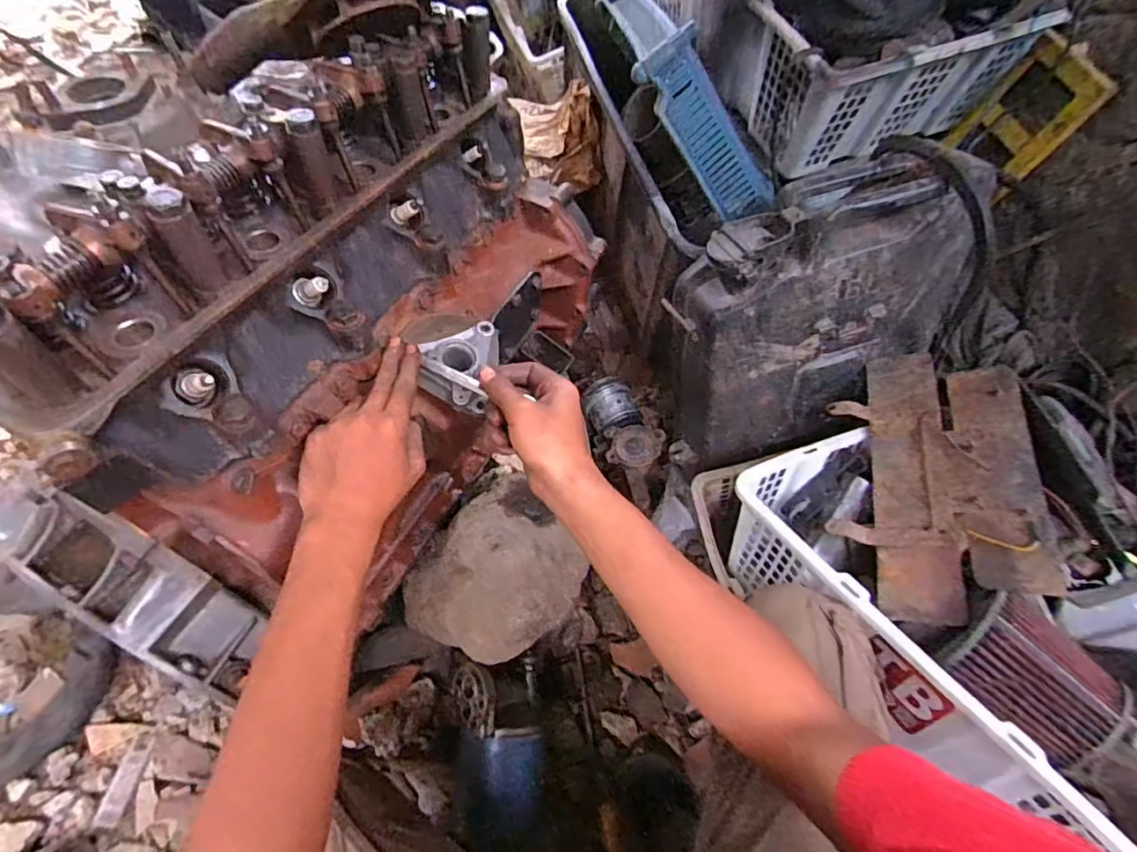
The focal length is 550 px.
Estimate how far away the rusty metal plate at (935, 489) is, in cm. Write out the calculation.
Opposite edges: (925, 353), (925, 625)
Actual size ≈ 29.7 cm
Size in the image = 625 - 353 = 272 px
Depth = focal length · actual size / size in the image = 550 · 29.7 / 272 = 60.1 cm
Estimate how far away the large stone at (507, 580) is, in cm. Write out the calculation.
Opposite edges: (416, 631), (552, 513)
Actual size ≈ 22.8 cm
Size in the image = √((552 - 416)² + (631 - 513)²) = 180 px
Depth = focal length · actual size / size in the image = 550 · 22.8 / 180 = 69.7 cm
